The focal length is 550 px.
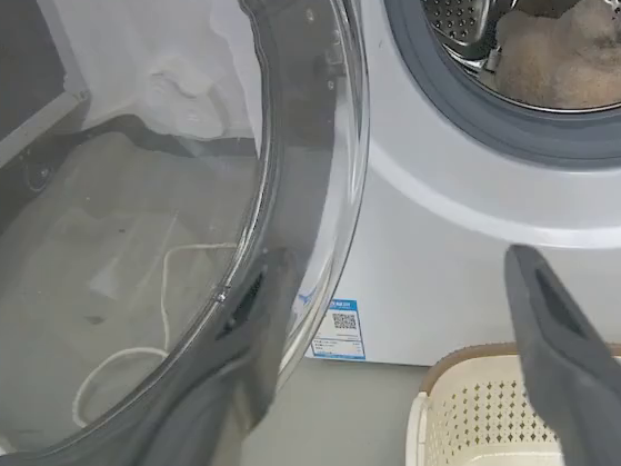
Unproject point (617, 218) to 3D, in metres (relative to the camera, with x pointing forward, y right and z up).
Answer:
(0.481, 0.293, 0.013)

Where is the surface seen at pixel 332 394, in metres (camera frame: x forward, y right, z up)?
(0.704, 0.030, -0.207)

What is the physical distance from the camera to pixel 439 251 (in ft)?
1.793

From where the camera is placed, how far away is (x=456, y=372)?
525mm

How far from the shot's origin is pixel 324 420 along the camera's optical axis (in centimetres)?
67.5

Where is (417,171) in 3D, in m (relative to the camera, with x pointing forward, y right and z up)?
(0.516, 0.103, 0.059)

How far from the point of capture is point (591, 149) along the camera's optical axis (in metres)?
0.453

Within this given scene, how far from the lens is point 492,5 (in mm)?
751

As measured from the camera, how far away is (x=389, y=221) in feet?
1.774

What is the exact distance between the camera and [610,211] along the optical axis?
1.573ft

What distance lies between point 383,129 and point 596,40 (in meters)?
0.254

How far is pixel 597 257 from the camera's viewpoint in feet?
1.630

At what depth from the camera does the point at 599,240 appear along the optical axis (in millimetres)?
490
